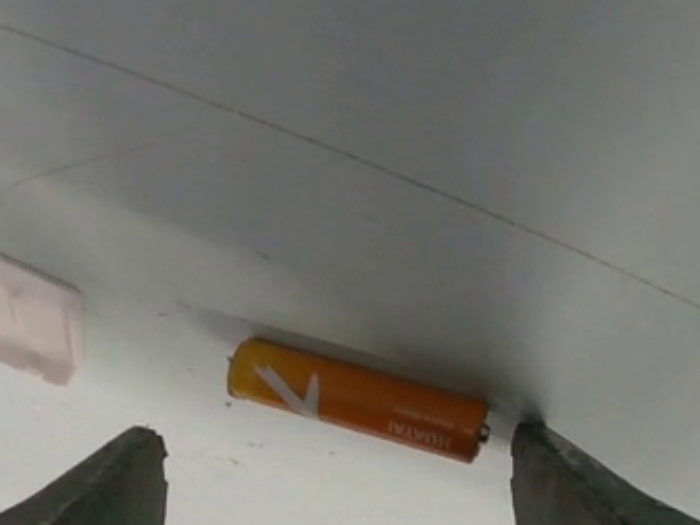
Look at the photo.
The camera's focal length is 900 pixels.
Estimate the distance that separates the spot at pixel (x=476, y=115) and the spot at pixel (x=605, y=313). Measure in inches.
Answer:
1.3 inches
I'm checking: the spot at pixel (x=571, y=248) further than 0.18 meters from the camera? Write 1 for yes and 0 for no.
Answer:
0
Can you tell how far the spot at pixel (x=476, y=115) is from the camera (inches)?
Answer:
3.7 inches
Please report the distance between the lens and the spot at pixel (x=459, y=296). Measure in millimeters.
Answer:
121 millimeters
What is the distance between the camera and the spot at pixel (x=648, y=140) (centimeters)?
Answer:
8.8 centimeters
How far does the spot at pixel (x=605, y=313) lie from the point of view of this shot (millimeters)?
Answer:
112 millimeters
